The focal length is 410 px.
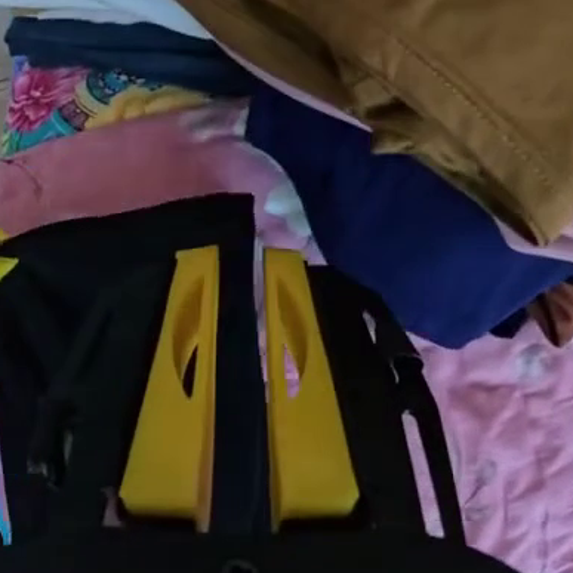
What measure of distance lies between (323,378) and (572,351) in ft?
1.355

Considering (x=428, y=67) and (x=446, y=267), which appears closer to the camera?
(x=428, y=67)

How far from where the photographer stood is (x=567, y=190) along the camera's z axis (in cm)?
15.0

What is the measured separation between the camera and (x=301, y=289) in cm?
10.2

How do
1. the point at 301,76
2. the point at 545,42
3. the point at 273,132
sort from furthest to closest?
the point at 273,132 > the point at 301,76 > the point at 545,42

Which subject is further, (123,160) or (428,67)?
(123,160)

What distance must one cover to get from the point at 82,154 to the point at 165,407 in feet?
1.389

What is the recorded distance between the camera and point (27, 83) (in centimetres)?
45.3

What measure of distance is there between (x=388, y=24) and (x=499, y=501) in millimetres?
404

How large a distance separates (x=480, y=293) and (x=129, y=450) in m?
0.270

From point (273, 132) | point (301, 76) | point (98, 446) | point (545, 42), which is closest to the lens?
point (98, 446)

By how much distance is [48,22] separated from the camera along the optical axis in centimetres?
40.3

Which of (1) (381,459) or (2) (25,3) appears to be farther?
(2) (25,3)

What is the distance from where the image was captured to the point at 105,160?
0.402m

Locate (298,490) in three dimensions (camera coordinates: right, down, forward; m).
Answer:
(0.002, 0.033, 0.063)

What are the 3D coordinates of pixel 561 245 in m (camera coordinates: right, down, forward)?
(0.155, -0.020, 0.205)

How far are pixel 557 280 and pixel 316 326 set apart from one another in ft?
0.893

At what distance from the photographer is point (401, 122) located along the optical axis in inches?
6.86

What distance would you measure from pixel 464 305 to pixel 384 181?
0.110 metres

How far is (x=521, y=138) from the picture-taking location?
14.8 centimetres

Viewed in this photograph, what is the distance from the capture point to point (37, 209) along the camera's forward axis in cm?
39.2

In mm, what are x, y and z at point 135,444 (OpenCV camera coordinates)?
(-26, 28, 67)

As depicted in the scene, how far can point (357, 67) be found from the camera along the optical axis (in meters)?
0.164
